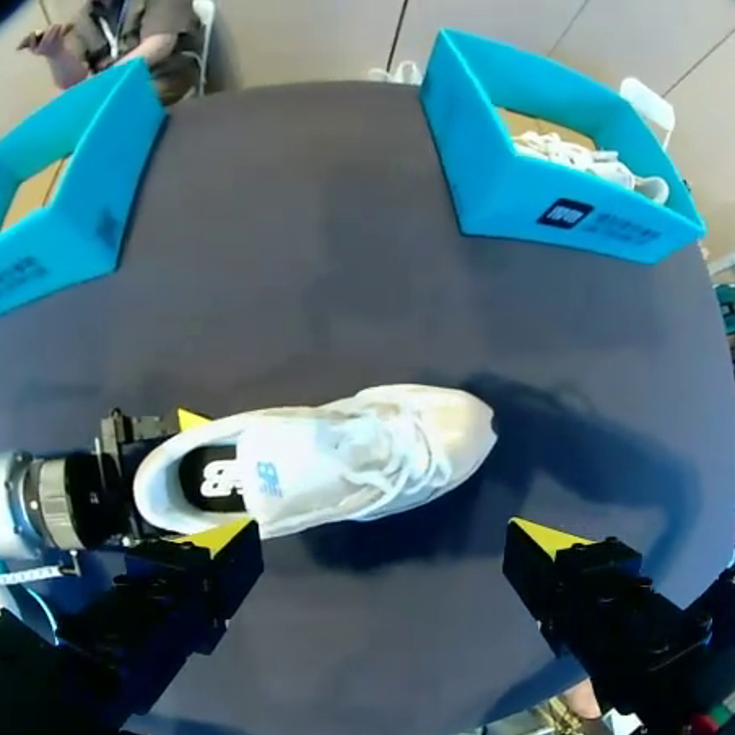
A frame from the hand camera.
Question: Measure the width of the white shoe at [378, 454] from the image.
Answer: 3.1 in.

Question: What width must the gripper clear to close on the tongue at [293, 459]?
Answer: 3.7 in.

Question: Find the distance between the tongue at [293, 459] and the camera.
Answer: 8.1 in.

